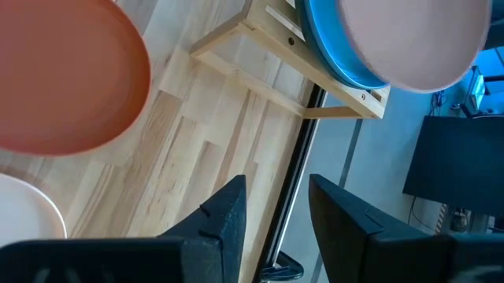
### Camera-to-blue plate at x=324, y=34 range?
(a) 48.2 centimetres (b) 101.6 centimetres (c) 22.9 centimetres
c

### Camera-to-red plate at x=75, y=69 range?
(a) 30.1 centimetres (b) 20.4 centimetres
a

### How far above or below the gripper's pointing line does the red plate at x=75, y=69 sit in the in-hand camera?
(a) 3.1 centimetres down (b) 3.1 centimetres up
b

